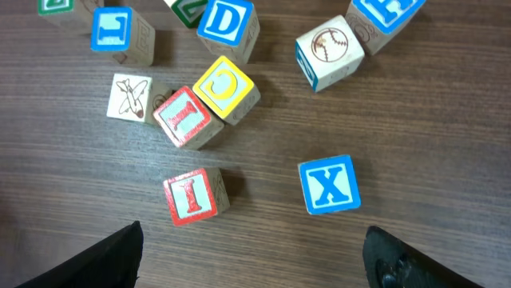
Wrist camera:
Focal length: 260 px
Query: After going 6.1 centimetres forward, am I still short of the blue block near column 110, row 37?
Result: Yes.
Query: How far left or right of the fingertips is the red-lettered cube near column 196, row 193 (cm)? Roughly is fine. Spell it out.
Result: Left: three centimetres.
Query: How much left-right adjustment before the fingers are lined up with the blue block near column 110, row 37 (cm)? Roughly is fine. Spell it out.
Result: Left: ten centimetres.
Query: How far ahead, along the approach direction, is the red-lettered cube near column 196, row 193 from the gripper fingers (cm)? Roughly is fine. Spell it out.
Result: Six centimetres.
